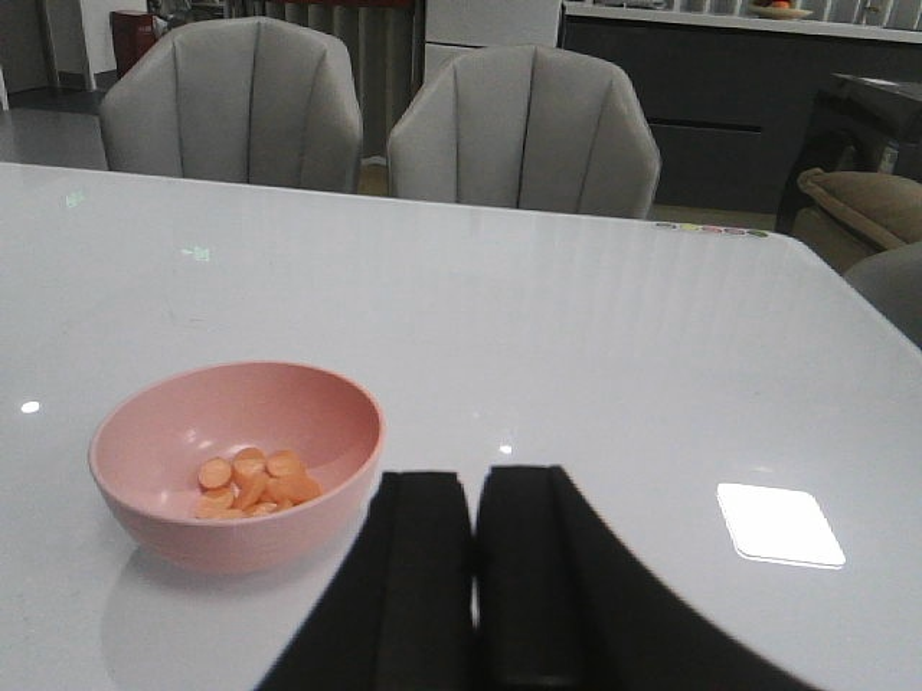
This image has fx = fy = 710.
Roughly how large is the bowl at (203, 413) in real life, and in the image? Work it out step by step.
Actual size: about 12.2 cm
Opposite edges: (90, 467), (375, 467)
Size in pixels = 375 - 90 = 285 px
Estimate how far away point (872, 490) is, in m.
0.44
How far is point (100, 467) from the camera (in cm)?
31.5
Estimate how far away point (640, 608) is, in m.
0.08
